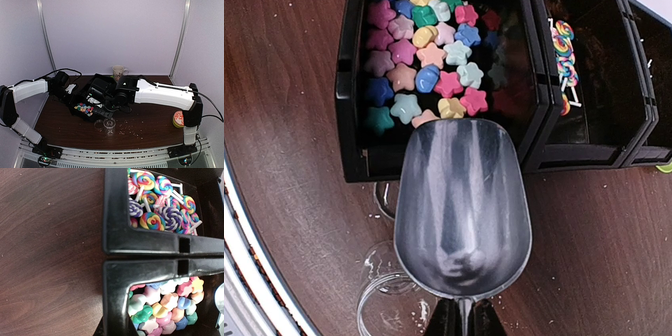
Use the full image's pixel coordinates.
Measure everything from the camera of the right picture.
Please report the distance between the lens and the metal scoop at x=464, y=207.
Somewhere near 10.6 centimeters.

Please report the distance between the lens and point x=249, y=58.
Somewhere near 23.1 centimeters.

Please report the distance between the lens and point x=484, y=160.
Somewhere near 11.8 centimeters.

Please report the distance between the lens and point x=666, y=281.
Somewhere near 38.5 centimeters.

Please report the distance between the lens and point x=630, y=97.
Somewhere near 21.2 centimeters.

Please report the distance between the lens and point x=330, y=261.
Somewhere near 24.6 centimeters.

